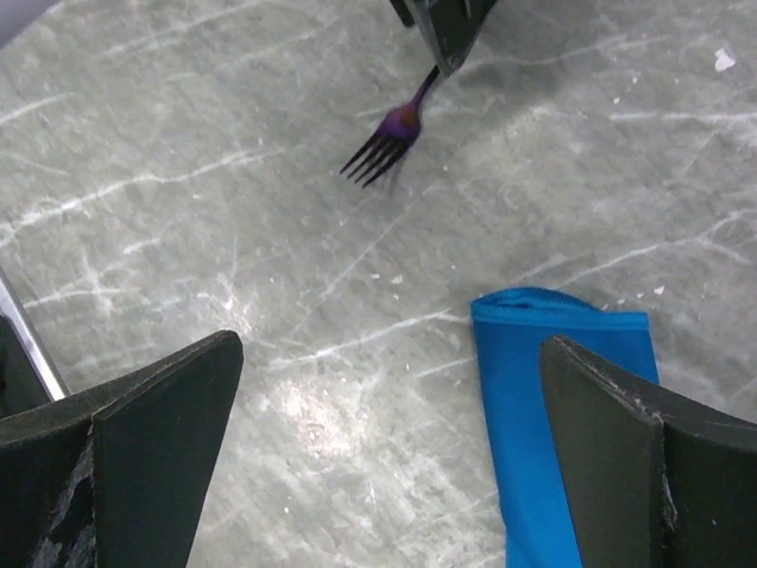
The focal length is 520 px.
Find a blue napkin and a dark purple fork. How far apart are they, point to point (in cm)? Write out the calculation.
Blue napkin: at (521, 315), depth ~ 26.7 cm
Dark purple fork: at (388, 145), depth ~ 31.1 cm
Offset in the image plane ~ 12.2 cm
Depth offset = 31.1 - 26.7 = 4.4 cm
Total distance = sqrt(offset in the image plane**2 + depth offset**2) = sqrt(12.2**2 + 4.4**2) = 13.0 cm
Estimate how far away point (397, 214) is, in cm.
30.6
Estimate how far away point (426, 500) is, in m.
0.28
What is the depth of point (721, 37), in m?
0.29
